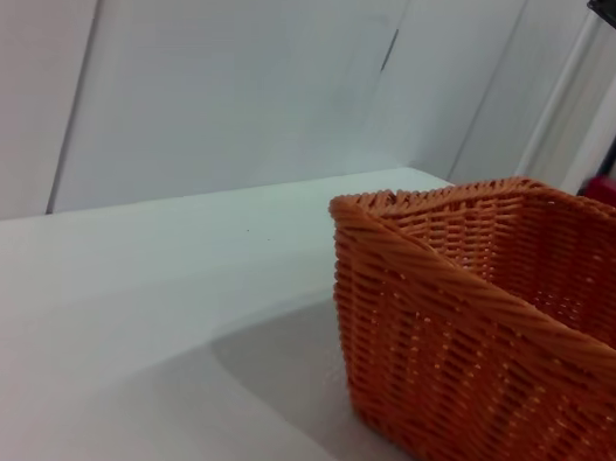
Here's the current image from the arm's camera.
i need the depth for the point at <385, 232>
Report lengths in centimetres.
Answer:
36 cm.
distance camera the point at <503, 92>
Report lengths in centimetres.
Answer:
115 cm.
From where the camera is, is the orange basket at <497, 322> the more distant one compared to the point at <109, 88>?
Answer:
Nope.
How much is the distance from the point at <462, 90> to the point at <332, 381>? Report lengths in centimetres.
Answer:
66 cm.
Depth to the point at <462, 90>, please. Report lengths in centimetres.
Answer:
102 cm.
Between the point at <332, 381> and the point at <298, 201>, which is further from where the shot was taken?
Answer:
The point at <298, 201>.
What depth does the camera see the point at <500, 152> at? Report lengths in centimetres.
Answer:
130 cm.
